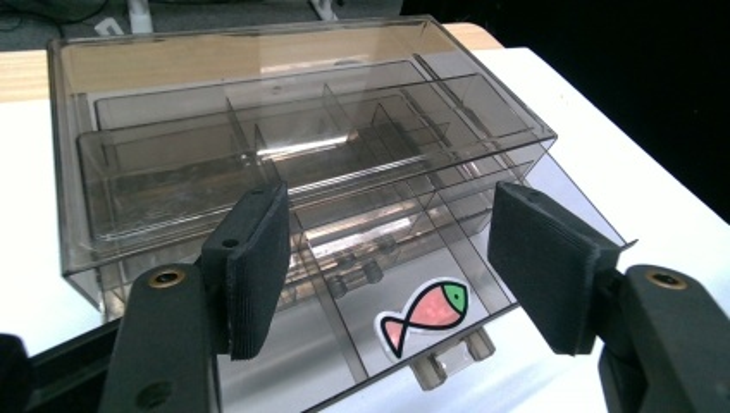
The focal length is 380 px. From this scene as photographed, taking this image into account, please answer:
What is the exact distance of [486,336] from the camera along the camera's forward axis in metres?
0.149

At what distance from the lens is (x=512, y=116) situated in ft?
0.711

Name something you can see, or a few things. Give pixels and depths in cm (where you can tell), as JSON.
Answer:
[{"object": "fish sticker", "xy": [427, 314], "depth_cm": 16.0}, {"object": "small handle", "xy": [448, 362], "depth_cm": 14.2}, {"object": "smoky clear plastic drawer box", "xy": [293, 110]}]

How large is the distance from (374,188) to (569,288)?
0.099 meters

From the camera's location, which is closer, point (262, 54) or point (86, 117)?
point (86, 117)

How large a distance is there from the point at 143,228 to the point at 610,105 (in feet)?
3.684

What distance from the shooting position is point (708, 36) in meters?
0.757

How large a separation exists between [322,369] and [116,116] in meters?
0.177

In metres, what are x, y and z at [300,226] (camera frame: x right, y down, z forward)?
(-0.027, 0.008, 0.158)

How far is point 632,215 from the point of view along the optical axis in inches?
13.51

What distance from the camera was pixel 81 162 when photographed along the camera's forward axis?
0.141m

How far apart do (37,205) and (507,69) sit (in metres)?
0.468

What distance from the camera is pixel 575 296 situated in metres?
0.077

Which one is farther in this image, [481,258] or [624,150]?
[624,150]

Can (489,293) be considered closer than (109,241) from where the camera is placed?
No

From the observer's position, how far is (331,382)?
0.208 meters

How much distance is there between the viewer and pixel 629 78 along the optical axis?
0.903 metres

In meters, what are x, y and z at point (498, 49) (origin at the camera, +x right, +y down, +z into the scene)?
(0.179, -0.212, 0.499)
